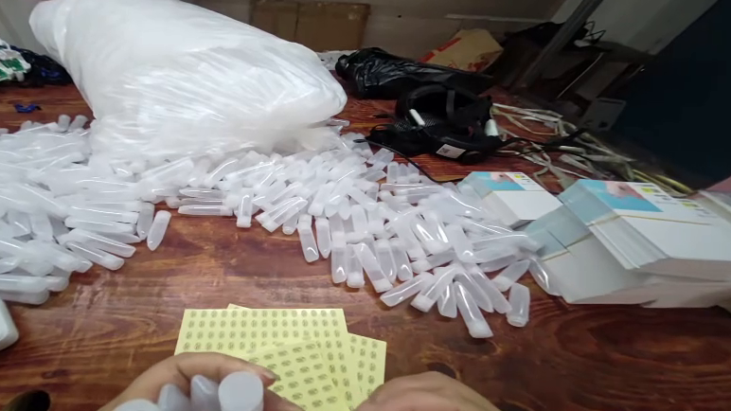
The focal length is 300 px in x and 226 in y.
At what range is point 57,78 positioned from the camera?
59.1cm

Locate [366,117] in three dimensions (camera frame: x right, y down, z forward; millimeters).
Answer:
(-10, -274, 754)

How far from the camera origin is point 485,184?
52.2 centimetres

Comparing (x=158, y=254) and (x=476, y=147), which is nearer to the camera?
(x=158, y=254)

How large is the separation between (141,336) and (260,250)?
0.549ft

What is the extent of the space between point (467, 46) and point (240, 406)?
2.340 meters

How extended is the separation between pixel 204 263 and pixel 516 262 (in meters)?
0.381

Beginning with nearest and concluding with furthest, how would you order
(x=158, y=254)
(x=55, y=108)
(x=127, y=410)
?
(x=127, y=410) → (x=158, y=254) → (x=55, y=108)

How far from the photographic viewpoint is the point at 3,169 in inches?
11.25

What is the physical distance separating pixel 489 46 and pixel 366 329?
2163 millimetres

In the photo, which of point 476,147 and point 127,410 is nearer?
point 127,410

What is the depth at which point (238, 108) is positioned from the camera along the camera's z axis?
380 mm

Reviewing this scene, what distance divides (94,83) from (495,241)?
616 mm

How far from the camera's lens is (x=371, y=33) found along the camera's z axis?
6.208ft

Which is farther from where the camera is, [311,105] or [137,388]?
[311,105]

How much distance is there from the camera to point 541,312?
387 millimetres

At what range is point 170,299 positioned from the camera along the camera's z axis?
10.11 inches

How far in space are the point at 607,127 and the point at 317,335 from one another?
80.4 centimetres

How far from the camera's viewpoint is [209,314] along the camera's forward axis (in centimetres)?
25.7

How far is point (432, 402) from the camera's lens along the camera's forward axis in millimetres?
144

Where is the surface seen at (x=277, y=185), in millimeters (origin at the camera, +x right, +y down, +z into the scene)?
(-127, -38, 411)

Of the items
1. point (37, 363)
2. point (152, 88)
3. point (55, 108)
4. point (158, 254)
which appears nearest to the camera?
point (37, 363)

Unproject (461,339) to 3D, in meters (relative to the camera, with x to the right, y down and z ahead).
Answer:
(0.087, 0.176, 0.325)
